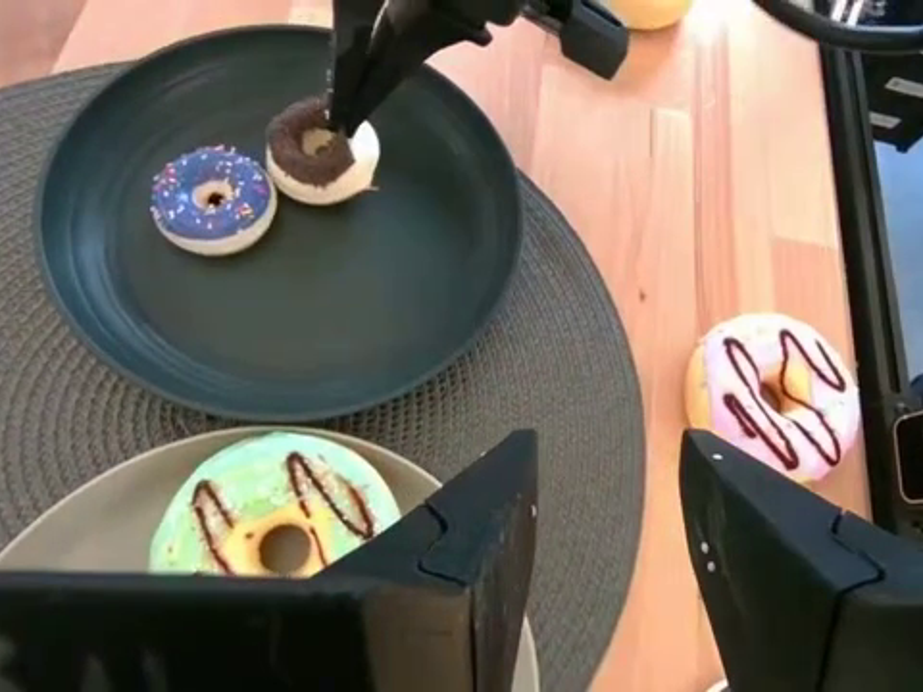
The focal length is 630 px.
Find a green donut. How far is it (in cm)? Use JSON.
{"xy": [275, 510], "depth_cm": 21.3}
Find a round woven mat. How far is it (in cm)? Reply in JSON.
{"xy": [573, 443], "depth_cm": 28.3}
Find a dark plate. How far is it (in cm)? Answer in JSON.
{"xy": [362, 289], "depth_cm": 28.4}
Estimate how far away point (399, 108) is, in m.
0.32
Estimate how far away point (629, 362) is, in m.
0.30
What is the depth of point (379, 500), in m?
0.22
